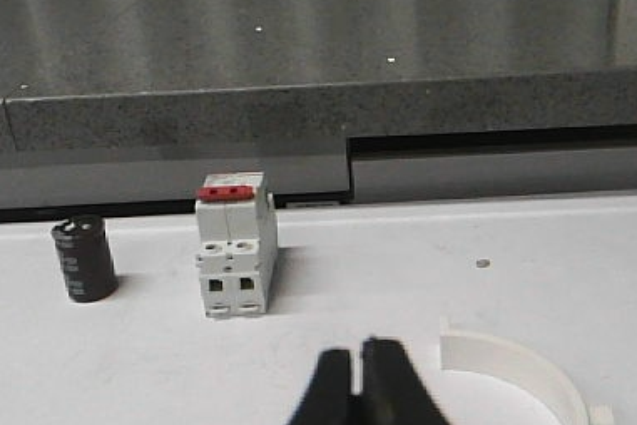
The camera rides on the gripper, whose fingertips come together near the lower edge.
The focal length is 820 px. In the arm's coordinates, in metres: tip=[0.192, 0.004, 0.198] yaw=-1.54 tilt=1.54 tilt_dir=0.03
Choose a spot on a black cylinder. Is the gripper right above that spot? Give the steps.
Black cylinder: pixel (84, 260)
Going straight down, the gripper lands: below the image
Error right in the image: about -0.175 m
Error up in the image: about 0.346 m
Image right, in the arm's axes = (cos(yaw), sin(yaw)) = (cos(-1.54), sin(-1.54)) = (0.031, -1.000)
Image up, in the arm's axes = (-sin(yaw), cos(yaw)) = (1.000, 0.031)
Move = error right * image right + error up * image up = -0.175 * (0.031, -1.000) + 0.346 * (1.000, 0.031) = (0.341, 0.186) m
New position = tip + move = (0.192, 0.004) + (0.341, 0.186) = (0.533, 0.190) m
Length of the move = sqrt(0.341^2 + 0.186^2) = 0.388 m
Lined up (within 0.02 m)? 0.388 >= 0.02, so no
